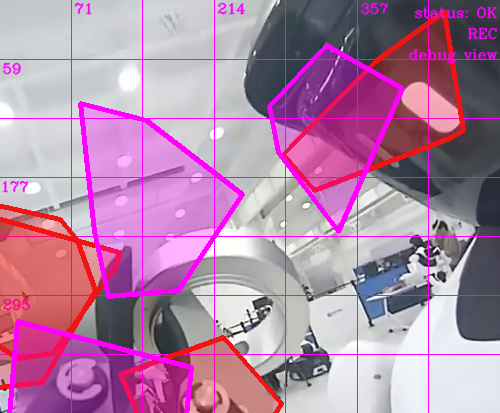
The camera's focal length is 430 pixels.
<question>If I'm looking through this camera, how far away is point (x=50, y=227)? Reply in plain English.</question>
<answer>The depth is 25.2 feet.</answer>
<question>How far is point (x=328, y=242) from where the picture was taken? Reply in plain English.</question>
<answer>Maybe 29.0 feet.</answer>
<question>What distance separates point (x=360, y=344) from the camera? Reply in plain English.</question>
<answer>About 1.6 feet from the camera.</answer>
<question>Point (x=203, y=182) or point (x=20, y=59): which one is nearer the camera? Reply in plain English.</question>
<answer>Pretty sure it's point (x=20, y=59).</answer>
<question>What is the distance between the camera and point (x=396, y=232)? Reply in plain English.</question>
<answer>It's roughly 28.4 feet from the lens.</answer>
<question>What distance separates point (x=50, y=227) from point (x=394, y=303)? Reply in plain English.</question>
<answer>approx 21.1 feet</answer>
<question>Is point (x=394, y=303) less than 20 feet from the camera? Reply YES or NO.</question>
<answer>NO.</answer>
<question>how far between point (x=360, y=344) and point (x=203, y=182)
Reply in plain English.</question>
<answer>Somewhere around 27.2 feet.</answer>
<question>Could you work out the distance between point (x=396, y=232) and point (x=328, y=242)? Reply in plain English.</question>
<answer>It comes to 3.8 feet.</answer>
